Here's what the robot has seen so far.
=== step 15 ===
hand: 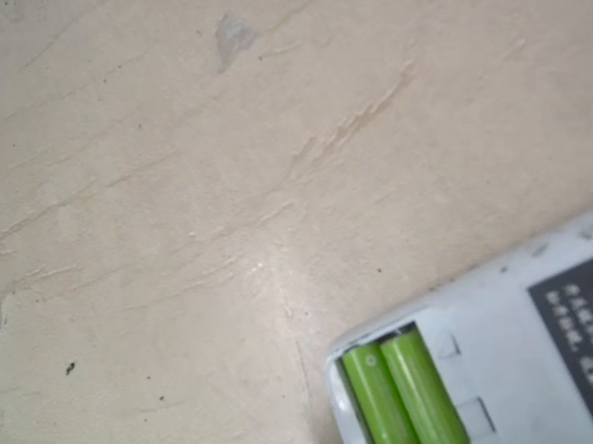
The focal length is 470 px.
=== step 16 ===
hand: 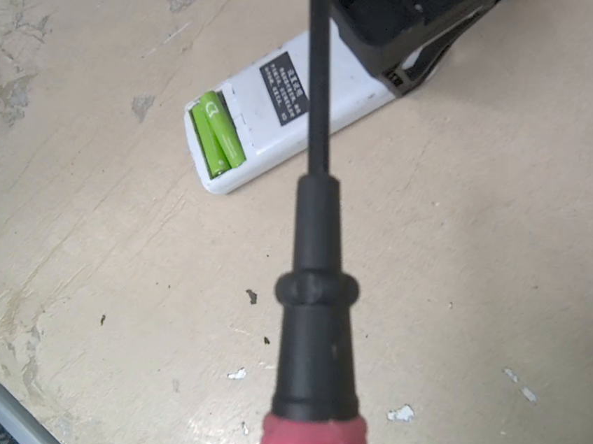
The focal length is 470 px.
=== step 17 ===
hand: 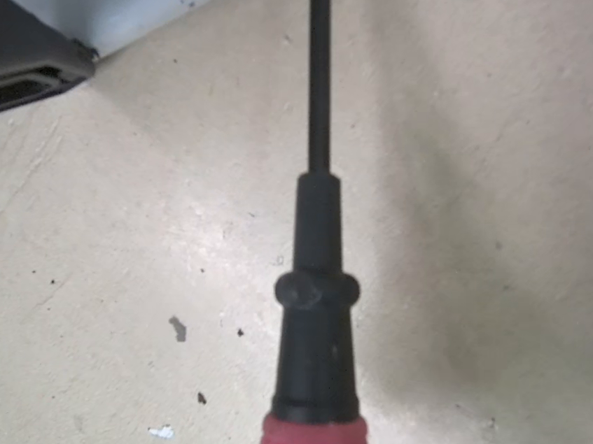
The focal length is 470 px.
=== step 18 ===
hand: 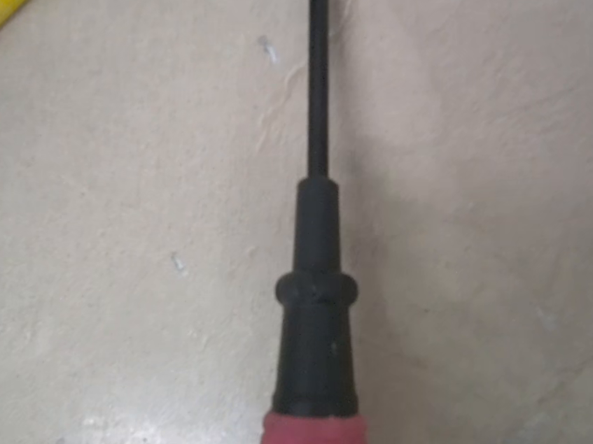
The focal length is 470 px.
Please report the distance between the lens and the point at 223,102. ~118 millimeters
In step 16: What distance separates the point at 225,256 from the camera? ~250 millimeters
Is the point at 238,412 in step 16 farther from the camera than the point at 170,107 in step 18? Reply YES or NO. YES
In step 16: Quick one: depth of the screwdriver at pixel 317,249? ~90 millimeters
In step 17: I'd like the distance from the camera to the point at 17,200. ~166 millimeters
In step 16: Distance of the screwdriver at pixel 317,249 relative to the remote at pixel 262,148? ~157 millimeters
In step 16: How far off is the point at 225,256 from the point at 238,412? ~74 millimeters
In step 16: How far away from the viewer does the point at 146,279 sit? ~263 millimeters
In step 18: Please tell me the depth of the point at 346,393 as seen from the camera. ~82 millimeters
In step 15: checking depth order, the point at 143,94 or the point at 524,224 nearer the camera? the point at 524,224
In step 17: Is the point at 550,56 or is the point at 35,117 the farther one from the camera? the point at 35,117
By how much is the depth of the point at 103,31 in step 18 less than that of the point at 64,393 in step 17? 45 millimeters
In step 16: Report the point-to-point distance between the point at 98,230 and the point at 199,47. ~120 millimeters
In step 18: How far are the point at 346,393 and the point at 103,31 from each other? ~103 millimeters
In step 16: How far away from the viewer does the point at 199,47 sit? ~299 millimeters
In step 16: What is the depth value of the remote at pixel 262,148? ~241 millimeters
